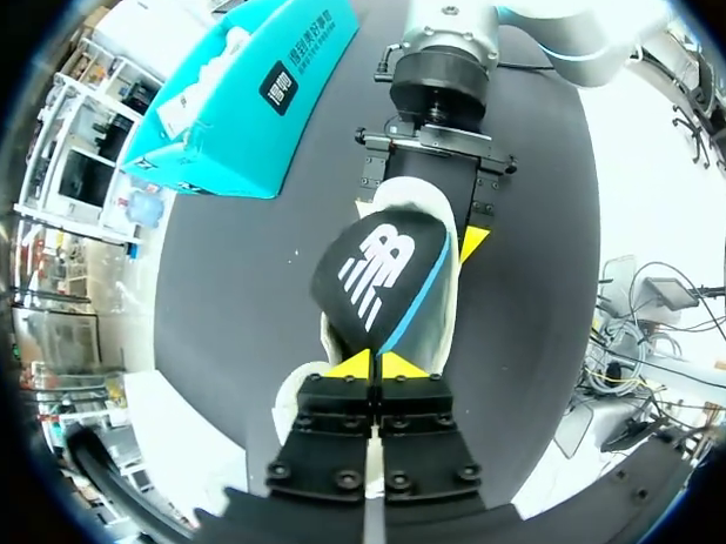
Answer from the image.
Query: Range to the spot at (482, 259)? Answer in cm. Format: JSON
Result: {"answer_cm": 22.4}
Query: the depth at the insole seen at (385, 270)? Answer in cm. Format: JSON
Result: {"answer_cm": 12.3}
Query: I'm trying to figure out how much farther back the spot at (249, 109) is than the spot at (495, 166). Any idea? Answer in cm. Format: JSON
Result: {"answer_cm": 3.3}
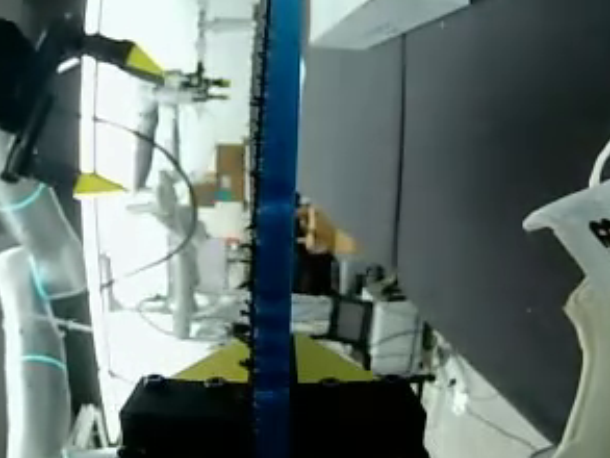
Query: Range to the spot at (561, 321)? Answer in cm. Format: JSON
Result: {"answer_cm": 31.7}
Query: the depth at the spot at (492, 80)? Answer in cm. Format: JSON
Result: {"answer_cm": 40.0}
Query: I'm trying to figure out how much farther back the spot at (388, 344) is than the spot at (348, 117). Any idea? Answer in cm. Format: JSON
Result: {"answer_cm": 112.4}
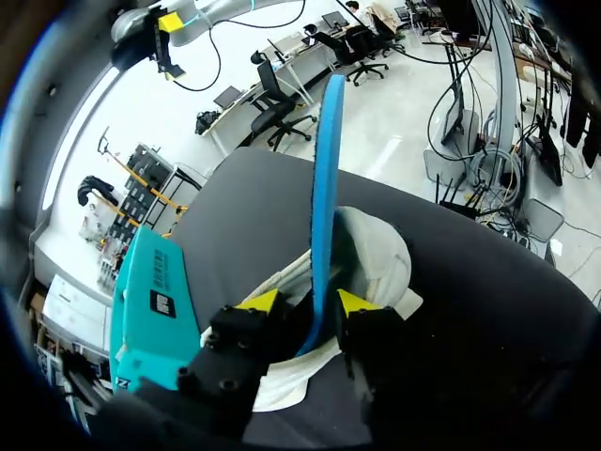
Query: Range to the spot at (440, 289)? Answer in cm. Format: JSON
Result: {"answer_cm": 15.2}
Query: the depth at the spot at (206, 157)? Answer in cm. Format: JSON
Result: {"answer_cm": 265.4}
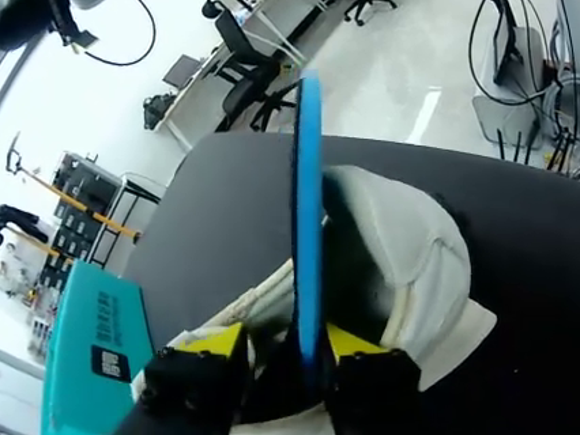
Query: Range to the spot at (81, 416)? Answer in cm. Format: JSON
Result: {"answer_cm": 17.8}
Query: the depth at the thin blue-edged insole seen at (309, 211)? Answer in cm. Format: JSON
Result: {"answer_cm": 8.9}
